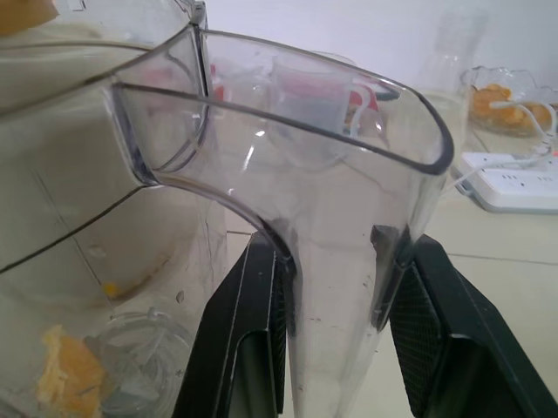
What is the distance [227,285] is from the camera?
6.9cm

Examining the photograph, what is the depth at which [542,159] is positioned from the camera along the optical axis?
0.399 metres

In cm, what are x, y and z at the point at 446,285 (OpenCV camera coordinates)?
(3.4, 1.5, 6.7)

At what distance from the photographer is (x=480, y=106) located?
18.84 inches

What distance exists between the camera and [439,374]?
0.206ft

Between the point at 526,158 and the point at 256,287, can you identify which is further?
the point at 526,158

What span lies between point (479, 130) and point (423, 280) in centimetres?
49.6

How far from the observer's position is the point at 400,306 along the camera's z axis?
7.8cm

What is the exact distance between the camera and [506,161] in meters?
0.377

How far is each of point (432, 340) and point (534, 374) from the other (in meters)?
0.016

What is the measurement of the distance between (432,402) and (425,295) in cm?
2.1

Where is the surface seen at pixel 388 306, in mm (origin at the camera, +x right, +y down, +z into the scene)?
(28, 24, 85)

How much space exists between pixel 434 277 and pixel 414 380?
0.072ft

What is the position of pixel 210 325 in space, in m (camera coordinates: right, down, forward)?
(-0.012, 0.021, 0.062)

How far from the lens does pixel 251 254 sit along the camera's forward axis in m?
0.074

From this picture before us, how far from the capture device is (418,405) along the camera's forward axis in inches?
2.77

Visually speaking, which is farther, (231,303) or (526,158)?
(526,158)

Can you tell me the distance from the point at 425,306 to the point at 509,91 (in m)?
0.588

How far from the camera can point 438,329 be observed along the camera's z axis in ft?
0.200
